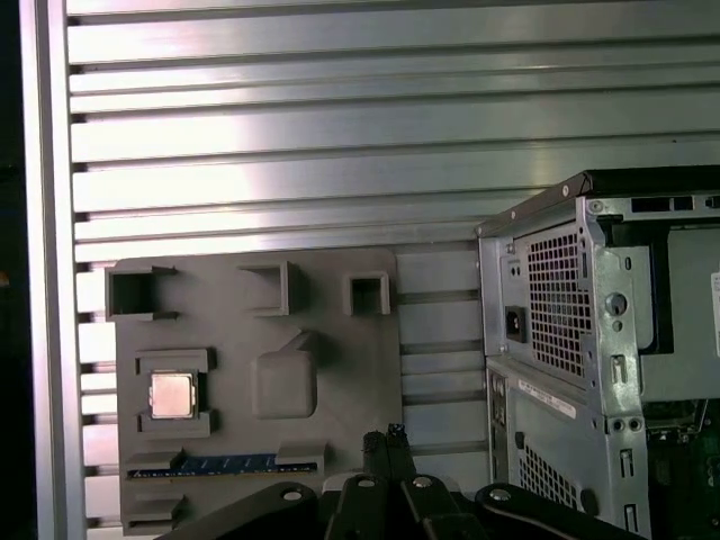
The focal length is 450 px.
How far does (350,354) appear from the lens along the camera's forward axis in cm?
34.7

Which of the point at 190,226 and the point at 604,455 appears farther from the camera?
the point at 190,226

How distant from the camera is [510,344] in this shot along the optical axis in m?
0.325

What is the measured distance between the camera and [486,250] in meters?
0.347

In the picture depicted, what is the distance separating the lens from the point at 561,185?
20.6cm

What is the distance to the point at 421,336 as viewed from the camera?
35.3 cm

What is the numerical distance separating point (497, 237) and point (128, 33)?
340 mm

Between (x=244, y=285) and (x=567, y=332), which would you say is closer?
(x=567, y=332)

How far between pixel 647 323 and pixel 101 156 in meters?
0.387

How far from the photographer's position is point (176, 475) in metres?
0.315

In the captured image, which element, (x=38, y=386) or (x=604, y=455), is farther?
(x=38, y=386)

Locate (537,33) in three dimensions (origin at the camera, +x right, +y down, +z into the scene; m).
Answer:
(0.146, -0.200, 0.364)

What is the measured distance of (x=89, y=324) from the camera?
1.147 feet

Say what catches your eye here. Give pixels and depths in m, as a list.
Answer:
- long blue-green strip (213,462): 0.329 m

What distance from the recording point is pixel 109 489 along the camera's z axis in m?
0.345

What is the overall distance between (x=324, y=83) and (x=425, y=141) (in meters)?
0.094

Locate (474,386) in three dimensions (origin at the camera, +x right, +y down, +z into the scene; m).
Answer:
(0.090, 0.088, 0.352)

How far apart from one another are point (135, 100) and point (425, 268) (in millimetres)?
270
